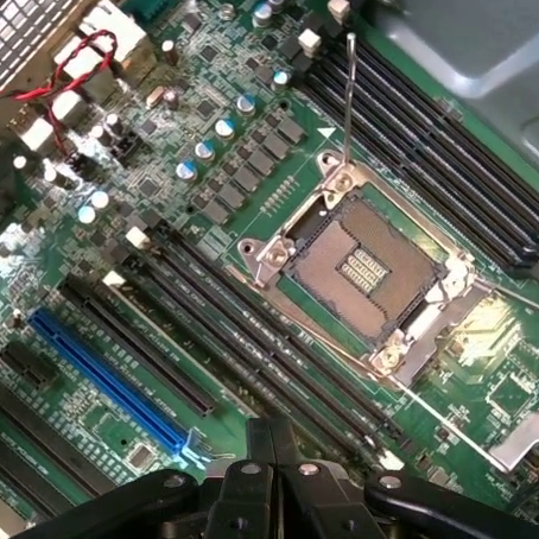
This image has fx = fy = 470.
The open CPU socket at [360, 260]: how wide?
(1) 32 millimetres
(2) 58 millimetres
(2) 58 millimetres
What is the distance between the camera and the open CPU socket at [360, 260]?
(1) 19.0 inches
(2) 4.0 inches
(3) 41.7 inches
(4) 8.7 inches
(4) 8.7 inches
